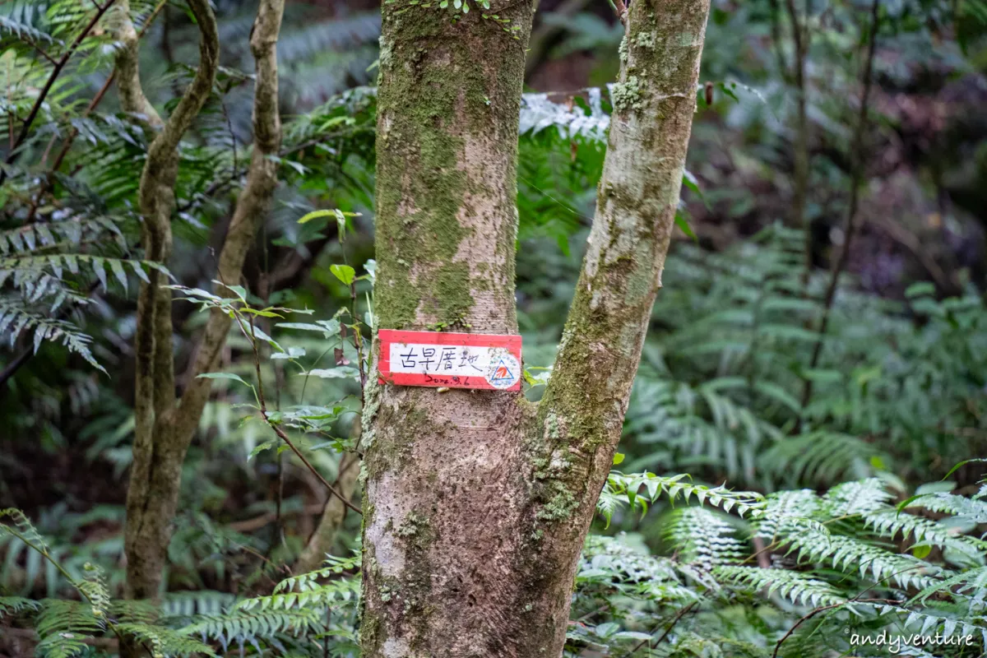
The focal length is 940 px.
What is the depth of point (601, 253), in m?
0.951
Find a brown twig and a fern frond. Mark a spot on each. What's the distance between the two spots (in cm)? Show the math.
Brown twig: pixel (280, 430), depth ≈ 112.6 cm
Fern frond: pixel (672, 488), depth ≈ 113.9 cm
Gap across the image ≈ 48.0 cm
Depth gap = 113.9 − 112.6 = 1.3 cm
Straight-line distance = √(gap across the image² + depth gap²) = √(48.0² + 1.3²) = 48.0 cm
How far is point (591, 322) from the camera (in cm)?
94.8
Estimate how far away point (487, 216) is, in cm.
99.7
